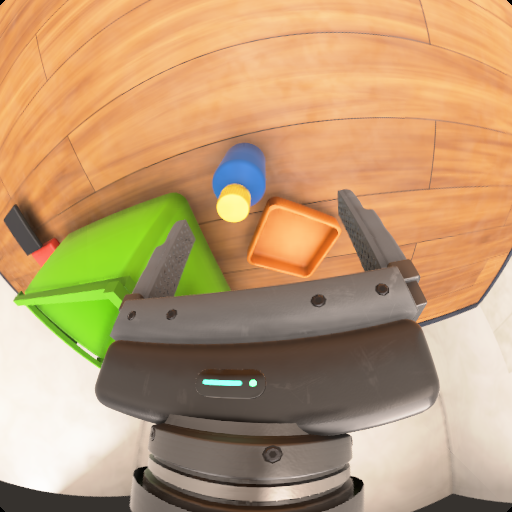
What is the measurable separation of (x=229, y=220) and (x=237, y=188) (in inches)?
1.12

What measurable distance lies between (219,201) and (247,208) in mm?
24

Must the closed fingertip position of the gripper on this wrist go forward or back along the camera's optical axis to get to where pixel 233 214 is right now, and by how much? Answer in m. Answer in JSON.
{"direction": "forward", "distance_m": 0.028}

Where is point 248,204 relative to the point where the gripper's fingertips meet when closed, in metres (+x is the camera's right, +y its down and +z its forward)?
(-0.010, -0.013, 0.022)

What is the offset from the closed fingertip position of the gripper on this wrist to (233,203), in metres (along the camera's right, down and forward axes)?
(-0.022, -0.014, 0.020)

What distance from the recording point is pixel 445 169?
0.242m

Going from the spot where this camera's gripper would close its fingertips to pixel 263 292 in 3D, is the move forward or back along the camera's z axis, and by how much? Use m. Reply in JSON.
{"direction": "back", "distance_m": 0.082}

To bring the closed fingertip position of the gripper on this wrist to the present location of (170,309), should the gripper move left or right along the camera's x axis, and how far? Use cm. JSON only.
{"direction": "left", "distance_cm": 3.5}

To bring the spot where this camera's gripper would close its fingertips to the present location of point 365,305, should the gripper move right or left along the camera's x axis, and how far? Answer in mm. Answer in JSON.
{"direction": "right", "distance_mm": 28}

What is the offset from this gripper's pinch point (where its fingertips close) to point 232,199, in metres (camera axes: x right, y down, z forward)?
(-0.022, -0.016, 0.018)

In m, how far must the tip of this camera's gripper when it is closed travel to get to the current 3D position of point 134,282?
0.125

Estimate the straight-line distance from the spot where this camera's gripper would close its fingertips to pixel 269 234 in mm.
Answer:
197

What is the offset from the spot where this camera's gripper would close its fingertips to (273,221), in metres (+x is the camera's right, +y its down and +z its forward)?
(0.024, -0.024, 0.179)

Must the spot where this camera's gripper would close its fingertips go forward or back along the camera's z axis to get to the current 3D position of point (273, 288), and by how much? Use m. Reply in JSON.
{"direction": "back", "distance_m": 0.082}

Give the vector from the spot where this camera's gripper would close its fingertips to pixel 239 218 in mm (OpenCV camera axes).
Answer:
(-17, -3, 30)

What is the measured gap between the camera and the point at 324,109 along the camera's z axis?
8.56 inches

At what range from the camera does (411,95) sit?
180 millimetres

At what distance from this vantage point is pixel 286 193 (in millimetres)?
303

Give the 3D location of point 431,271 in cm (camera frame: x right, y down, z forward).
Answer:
(42.6, 3.8, 40.3)
